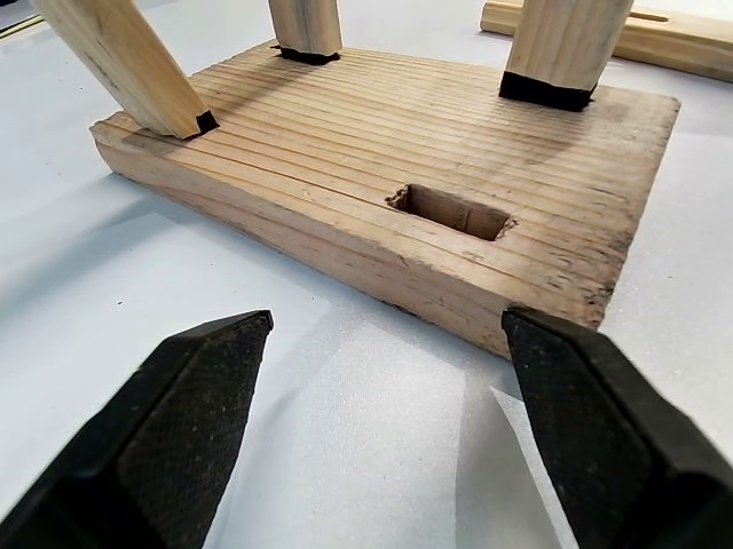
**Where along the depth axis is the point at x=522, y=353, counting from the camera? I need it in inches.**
roughly 3.2 in

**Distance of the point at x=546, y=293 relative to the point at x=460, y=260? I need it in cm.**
roughly 2.5 cm

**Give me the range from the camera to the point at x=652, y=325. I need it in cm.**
roughly 11.6 cm

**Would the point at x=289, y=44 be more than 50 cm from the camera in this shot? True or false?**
false

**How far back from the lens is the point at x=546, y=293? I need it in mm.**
roughly 92 mm

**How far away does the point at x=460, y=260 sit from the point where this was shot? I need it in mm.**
roughly 103 mm

